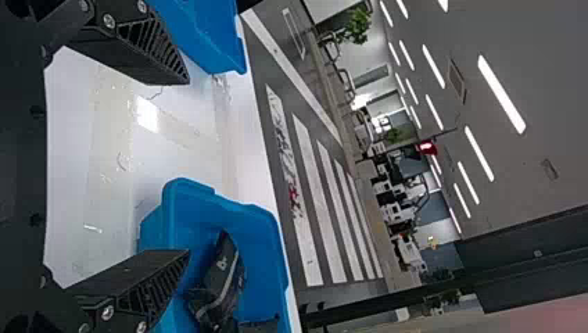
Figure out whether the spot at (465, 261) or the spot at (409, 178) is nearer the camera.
the spot at (465, 261)
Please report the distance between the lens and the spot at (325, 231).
around 3.61 m
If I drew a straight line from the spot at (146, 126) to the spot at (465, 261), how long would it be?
around 1.56 m
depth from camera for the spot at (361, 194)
around 7.27 m
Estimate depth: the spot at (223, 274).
around 0.38 m
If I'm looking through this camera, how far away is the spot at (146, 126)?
around 0.42 m
